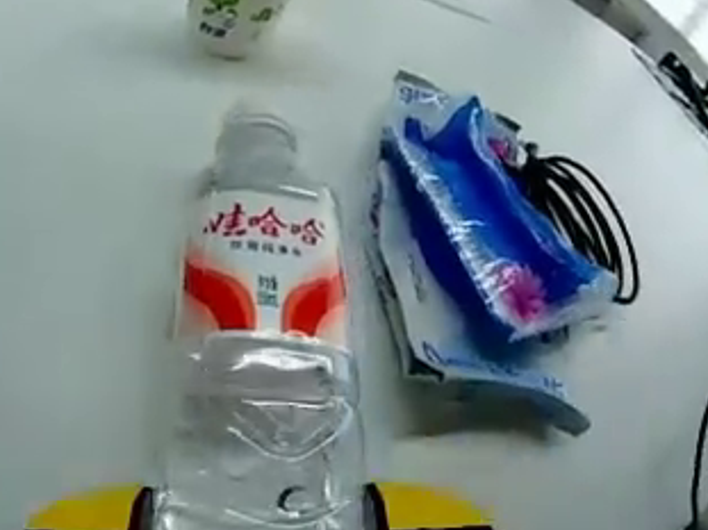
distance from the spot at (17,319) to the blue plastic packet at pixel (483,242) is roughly 202 millimeters
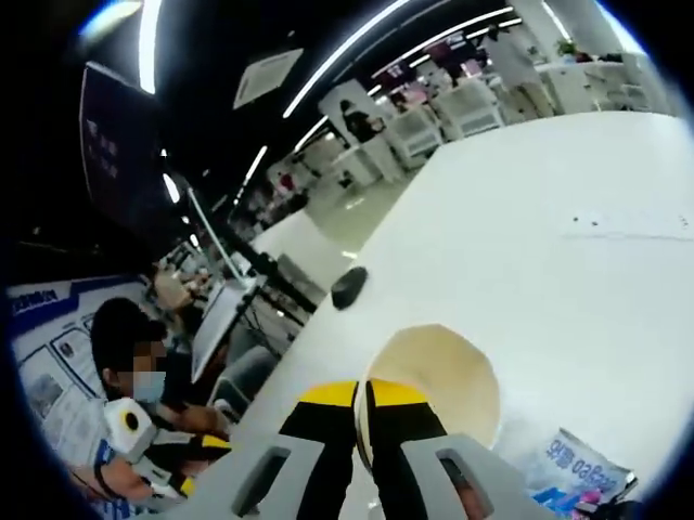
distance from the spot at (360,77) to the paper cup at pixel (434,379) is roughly 5035 millimeters
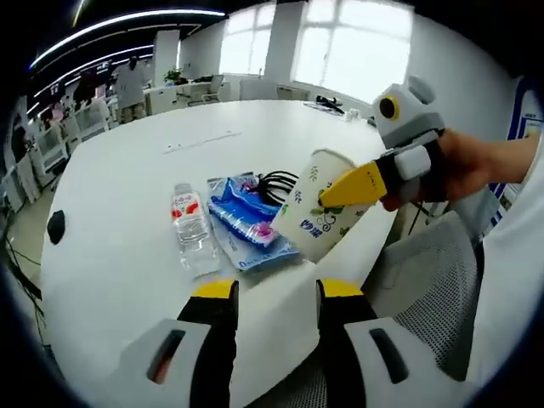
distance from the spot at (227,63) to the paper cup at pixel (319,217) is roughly 4875 millimeters
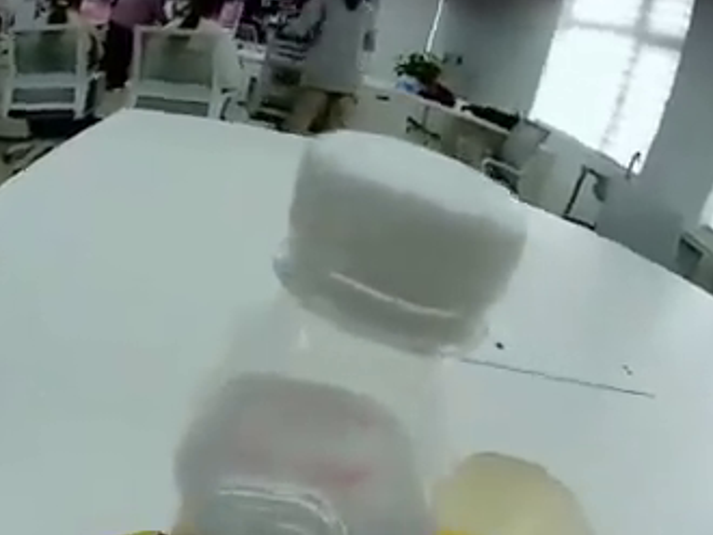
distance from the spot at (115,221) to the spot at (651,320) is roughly 770 millimeters
